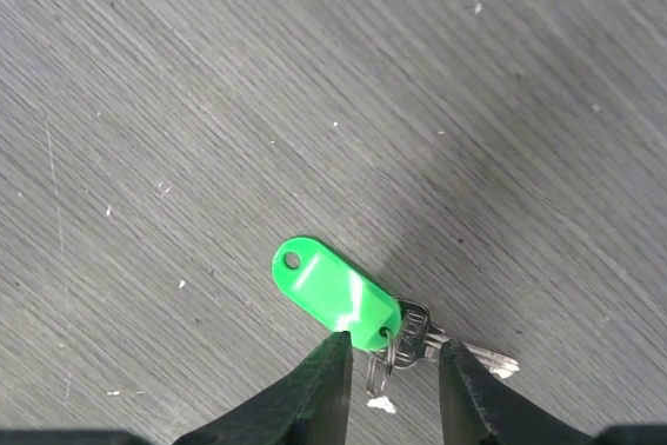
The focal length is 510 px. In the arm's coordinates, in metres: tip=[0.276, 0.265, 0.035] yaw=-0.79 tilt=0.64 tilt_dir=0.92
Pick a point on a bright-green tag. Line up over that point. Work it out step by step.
Bright-green tag: at (324, 285)
Spot straight below the gripper: (400, 326)
Error right in the picture ≈ -0.026 m
Error up in the picture ≈ 0.014 m
Picture right, in the arm's axes = (cos(yaw), sin(yaw)) = (cos(-0.79), sin(-0.79)) = (0.704, -0.710)
Picture up, in the arm's axes = (-sin(yaw), cos(yaw)) = (0.710, 0.704)
Move = error right × picture right + error up × picture up = -0.026 × (0.704, -0.710) + 0.014 × (0.710, 0.704) = (-0.008, 0.028) m
New position = tip + move = (0.276, 0.265) + (-0.008, 0.028) = (0.268, 0.293) m
Length of the move = √((-0.008)² + 0.028²) = 0.029 m
Lined up before moving (within 0.02 m)? 0.029 ≥ 0.02, so no
